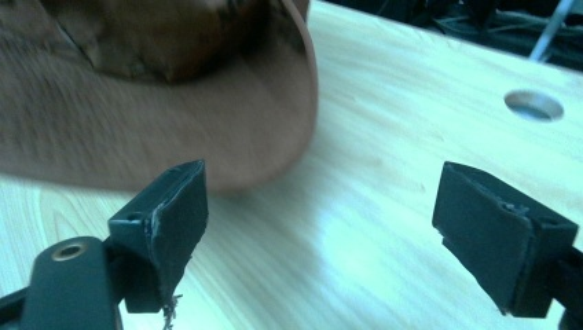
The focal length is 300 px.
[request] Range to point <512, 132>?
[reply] I'd estimate 0.275 metres.
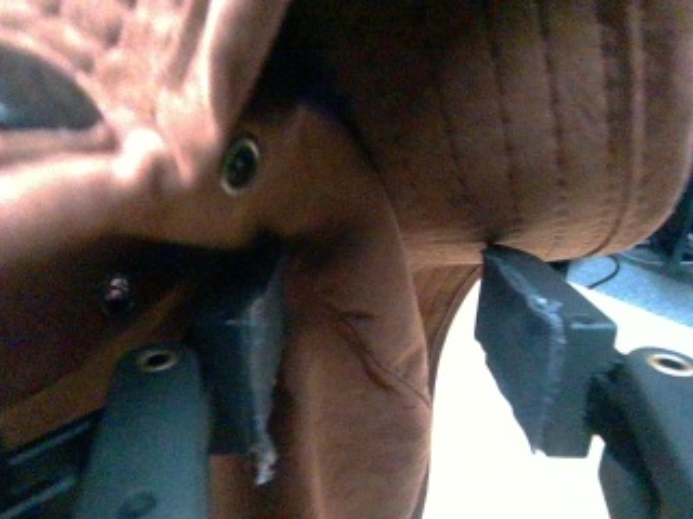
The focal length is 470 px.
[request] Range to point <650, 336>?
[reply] I'd estimate 0.500 metres.
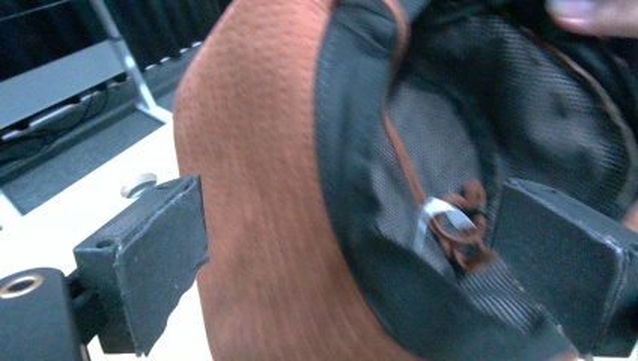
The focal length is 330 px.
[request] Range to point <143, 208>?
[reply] I'd estimate 0.073 metres.
